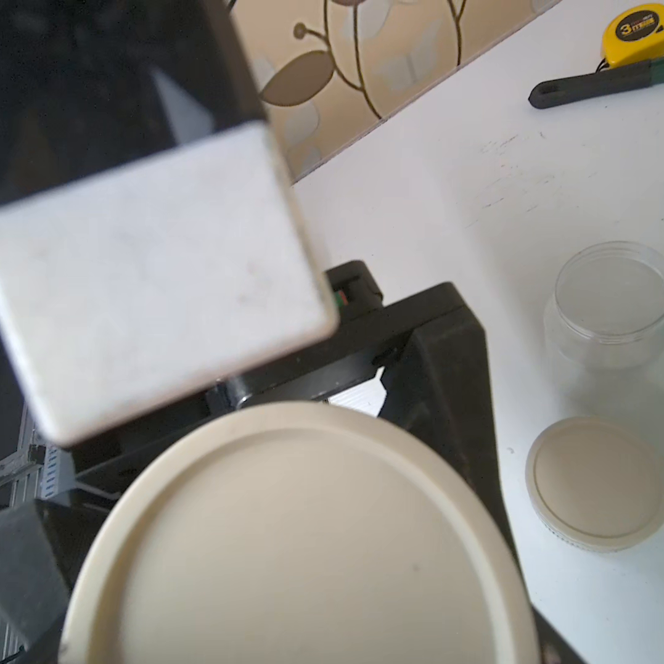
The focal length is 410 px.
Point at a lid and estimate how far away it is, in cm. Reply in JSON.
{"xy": [598, 476], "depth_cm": 27.0}
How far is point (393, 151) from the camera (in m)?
0.552
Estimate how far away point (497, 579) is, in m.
0.077
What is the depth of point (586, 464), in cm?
27.6
